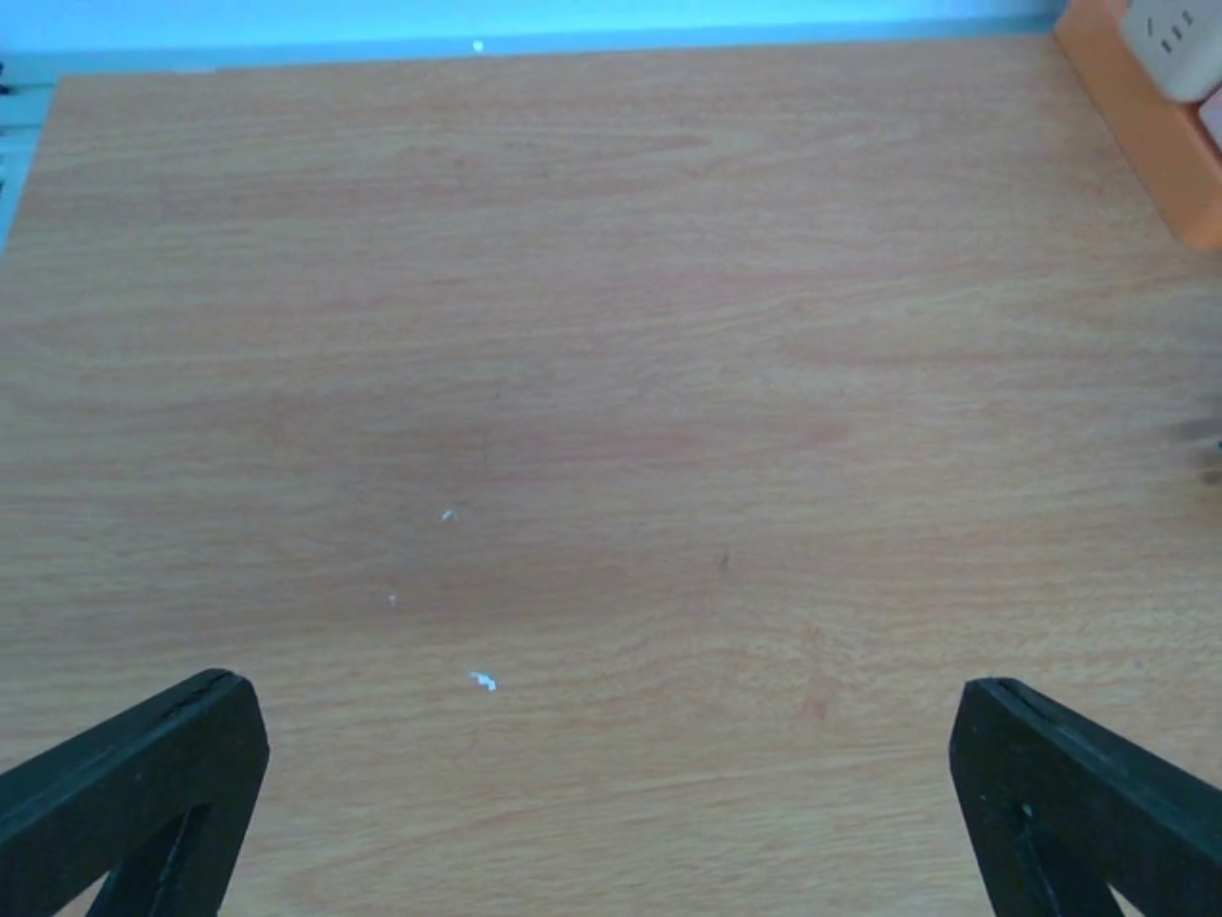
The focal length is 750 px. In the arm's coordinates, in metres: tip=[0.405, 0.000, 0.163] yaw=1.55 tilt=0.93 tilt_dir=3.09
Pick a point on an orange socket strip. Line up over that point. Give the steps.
Orange socket strip: at (1165, 142)
Going straight down, the gripper lands at: (589, 790)
Error right in the image: about 0.252 m
Error up in the image: about 0.270 m
Image right, in the arm's axes = (cos(yaw), sin(yaw)) = (cos(1.55), sin(1.55)) = (0.021, 1.000)
Image up, in the arm's axes = (-sin(yaw), cos(yaw)) = (-1.000, 0.021)
Move = error right * image right + error up * image up = 0.252 * (0.021, 1.000) + 0.270 * (-1.000, 0.021) = (-0.265, 0.258) m
Goal = tip + move = (0.405, 0.000) + (-0.265, 0.258) = (0.140, 0.258) m
Length of the move = sqrt((-0.265)^2 + 0.258^2) = 0.370 m
Lined up already (within 0.02 m)? 0.370 >= 0.02, so no
